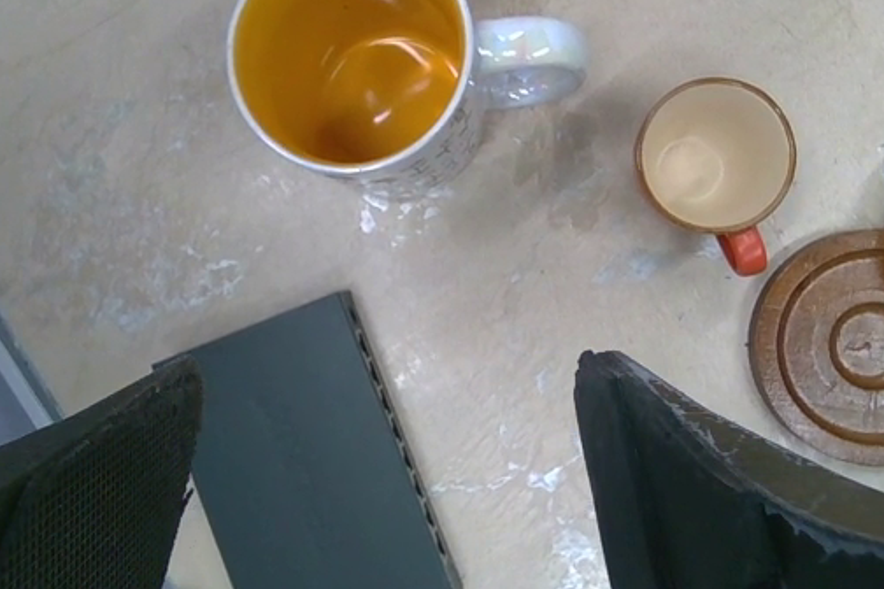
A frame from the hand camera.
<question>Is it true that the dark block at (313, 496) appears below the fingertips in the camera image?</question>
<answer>Yes.</answer>
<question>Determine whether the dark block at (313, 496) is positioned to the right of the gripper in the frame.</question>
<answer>no</answer>
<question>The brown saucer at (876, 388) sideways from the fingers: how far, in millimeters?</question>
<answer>Roughly 209 millimeters to the right.</answer>
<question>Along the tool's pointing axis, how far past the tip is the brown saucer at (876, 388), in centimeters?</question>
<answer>About 10.3 centimeters.</answer>
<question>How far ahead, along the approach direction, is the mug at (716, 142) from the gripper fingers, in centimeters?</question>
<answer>The mug at (716, 142): 16.0 centimeters.</answer>
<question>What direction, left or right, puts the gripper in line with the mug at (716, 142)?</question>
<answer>Hmm, right.</answer>
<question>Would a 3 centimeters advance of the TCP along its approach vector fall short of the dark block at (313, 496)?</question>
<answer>yes</answer>
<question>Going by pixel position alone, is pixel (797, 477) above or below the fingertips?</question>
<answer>Pixel (797, 477) appears below the fingertips in the photo.</answer>
